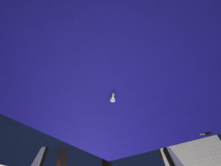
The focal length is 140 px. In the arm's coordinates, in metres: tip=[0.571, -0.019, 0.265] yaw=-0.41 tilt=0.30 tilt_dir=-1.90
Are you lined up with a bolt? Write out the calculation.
Bolt: pixel (112, 98)
Going straight down, the gripper lands at: (97, 42)
Offset right in the picture ≈ 0.038 m
Offset up in the picture ≈ -0.140 m
Picture right, in the arm's axes = (cos(yaw), sin(yaw)) = (cos(-0.41), sin(-0.41)) = (0.917, -0.399)
Picture up, in the arm's axes = (-sin(yaw), cos(yaw)) = (0.399, 0.917)
Move = offset right × picture right + offset up × picture up = 0.038 × (0.917, -0.399) + (-0.140) × (0.399, 0.917) = (-0.021, -0.144) m
Target = tip + move = (0.571, -0.019) + (-0.021, -0.144) = (0.550, -0.163) m
Distance to move = √((-0.021)² + (-0.144)²) = 0.146 m
Lined up (within 0.02 m)? 0.146 ≥ 0.02, so no
